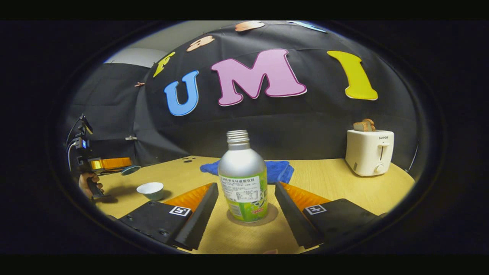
### Not the length, the width: how wide is the bottle at (242, 179)? Reply in plain English.
Close to 6.9 cm.

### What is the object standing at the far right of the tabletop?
A white toaster

### How far is the item at (268, 216) from the bottle at (242, 179)? Reply in plain English.
About 12.9 cm, straight-line.

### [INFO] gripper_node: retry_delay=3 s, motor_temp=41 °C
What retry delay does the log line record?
3 s

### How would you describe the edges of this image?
The edges are dark, with the scene visible inside a rounded, fisheye-like area.

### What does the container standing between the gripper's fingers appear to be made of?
It appears to be made of metal.

